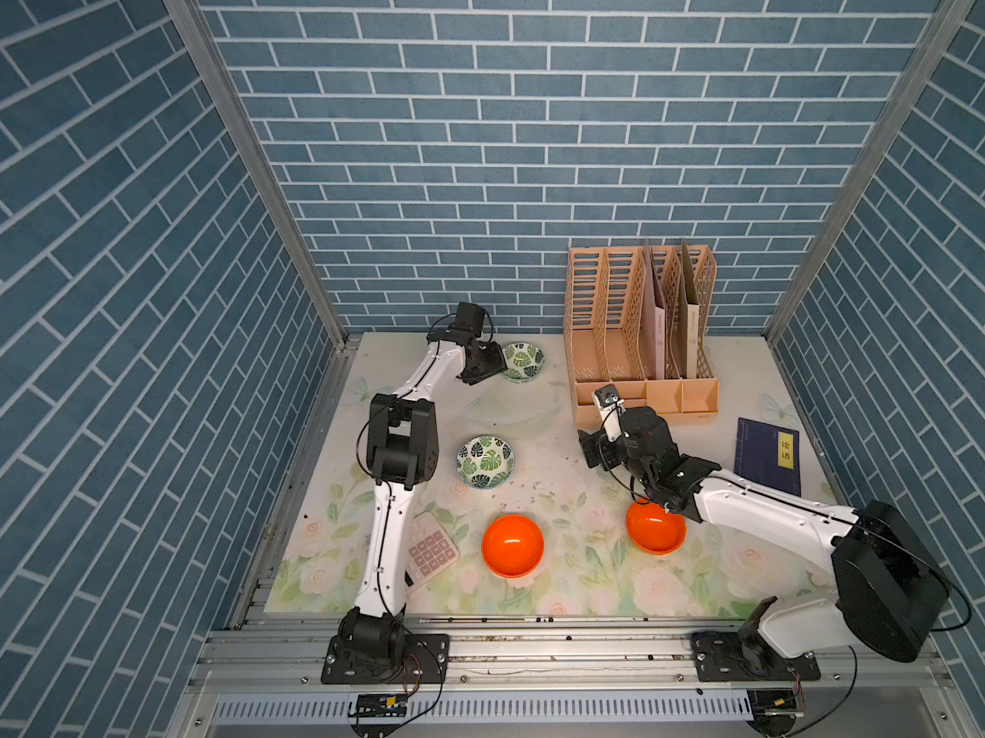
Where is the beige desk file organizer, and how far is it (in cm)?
(630, 313), 117.1 cm
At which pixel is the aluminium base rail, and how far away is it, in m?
(240, 694), 0.727 m
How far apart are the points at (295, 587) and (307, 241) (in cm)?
73.4
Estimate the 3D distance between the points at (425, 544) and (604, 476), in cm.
38.7
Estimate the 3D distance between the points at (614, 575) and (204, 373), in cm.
80.3
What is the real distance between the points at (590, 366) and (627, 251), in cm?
30.0
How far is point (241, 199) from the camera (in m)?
0.88
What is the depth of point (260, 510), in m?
0.92
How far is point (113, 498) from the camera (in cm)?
59.5
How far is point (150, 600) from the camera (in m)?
0.66
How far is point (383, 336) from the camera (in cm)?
121.7
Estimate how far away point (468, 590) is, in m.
0.82
